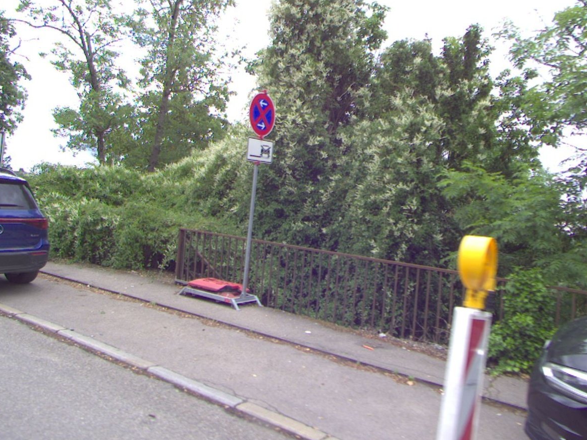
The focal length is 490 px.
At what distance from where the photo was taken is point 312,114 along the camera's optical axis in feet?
32.9

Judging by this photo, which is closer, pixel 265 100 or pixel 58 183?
pixel 265 100

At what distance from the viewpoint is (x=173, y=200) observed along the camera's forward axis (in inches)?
476

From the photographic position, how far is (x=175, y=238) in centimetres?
976

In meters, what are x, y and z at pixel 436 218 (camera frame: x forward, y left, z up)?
(8.20, -2.40, 0.02)

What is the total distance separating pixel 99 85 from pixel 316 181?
36.9 ft

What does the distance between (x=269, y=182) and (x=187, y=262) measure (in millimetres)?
2396

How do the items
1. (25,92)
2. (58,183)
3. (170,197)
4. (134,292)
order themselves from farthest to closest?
(25,92) → (170,197) → (58,183) → (134,292)

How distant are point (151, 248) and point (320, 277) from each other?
3.74 m

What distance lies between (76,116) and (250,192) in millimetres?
8517

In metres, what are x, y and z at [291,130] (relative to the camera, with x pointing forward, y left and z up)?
(9.72, 0.02, 1.69)

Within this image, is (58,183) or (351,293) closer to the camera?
(351,293)

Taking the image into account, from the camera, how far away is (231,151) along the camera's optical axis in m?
11.8

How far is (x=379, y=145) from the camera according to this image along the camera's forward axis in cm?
875

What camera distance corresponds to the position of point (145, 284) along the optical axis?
821 centimetres

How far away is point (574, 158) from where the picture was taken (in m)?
6.18

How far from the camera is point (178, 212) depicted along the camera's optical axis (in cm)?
1139

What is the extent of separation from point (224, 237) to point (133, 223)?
252 centimetres

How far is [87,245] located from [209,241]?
7.69 ft

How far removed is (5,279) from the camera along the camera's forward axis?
26.0 ft

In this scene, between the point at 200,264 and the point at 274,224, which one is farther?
the point at 274,224

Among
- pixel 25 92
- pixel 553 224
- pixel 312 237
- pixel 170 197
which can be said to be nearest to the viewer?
pixel 553 224

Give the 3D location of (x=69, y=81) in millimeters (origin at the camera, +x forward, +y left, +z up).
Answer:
(17165, 7652, 4560)
